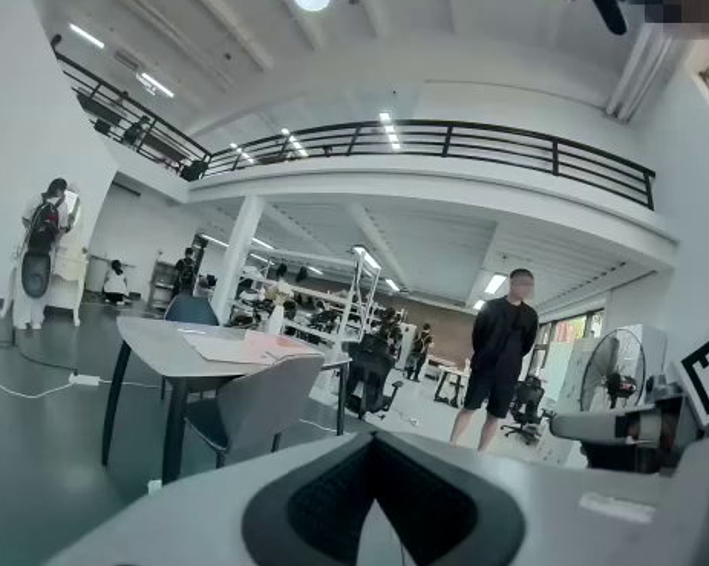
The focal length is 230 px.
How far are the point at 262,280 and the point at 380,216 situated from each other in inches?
80.73

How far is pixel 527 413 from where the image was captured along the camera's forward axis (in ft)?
9.716

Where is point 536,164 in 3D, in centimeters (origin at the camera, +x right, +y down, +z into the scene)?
(204.0, -144.6, 212.3)

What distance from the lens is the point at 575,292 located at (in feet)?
10.637

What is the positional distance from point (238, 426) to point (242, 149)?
554.2 centimetres

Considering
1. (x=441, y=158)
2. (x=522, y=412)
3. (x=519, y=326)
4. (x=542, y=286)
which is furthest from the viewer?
(x=542, y=286)

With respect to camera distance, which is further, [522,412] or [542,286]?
[542,286]

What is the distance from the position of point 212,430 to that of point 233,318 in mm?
2818

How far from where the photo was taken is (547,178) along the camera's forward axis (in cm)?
177.0

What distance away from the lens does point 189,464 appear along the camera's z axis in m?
0.993

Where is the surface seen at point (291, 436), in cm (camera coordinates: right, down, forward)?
(-48.9, 113.6, 146.5)

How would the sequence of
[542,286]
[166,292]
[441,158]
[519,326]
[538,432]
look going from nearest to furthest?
[519,326]
[441,158]
[538,432]
[542,286]
[166,292]

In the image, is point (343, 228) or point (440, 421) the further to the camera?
point (343, 228)

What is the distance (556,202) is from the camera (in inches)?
69.41

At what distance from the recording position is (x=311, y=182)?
118.40 inches

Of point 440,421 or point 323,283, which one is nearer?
point 440,421

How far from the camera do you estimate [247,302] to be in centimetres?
313.1

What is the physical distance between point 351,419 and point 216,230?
18.201 ft

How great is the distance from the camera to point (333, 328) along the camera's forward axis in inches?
102.04

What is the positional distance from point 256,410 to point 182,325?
67.2 centimetres

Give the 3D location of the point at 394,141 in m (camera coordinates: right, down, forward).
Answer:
(0.506, -1.914, 2.901)

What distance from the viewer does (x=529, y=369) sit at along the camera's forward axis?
16.097ft

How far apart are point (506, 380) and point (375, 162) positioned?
101.39 inches
